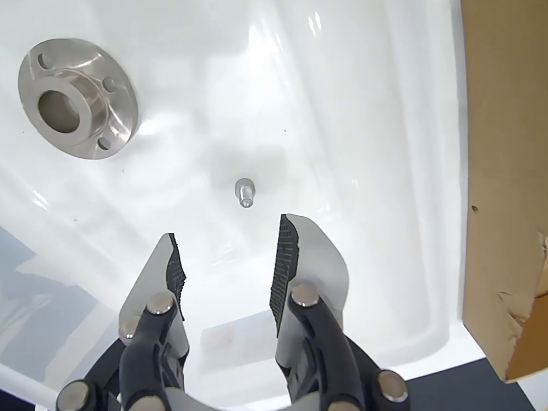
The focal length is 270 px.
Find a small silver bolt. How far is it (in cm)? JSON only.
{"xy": [244, 191], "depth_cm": 16.2}
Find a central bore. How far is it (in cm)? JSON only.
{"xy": [59, 111], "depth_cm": 11.9}
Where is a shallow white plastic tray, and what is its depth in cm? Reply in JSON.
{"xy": [351, 123], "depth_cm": 14.4}
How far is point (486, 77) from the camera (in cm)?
11.4
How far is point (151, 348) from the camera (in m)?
0.073
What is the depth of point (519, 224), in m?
0.132
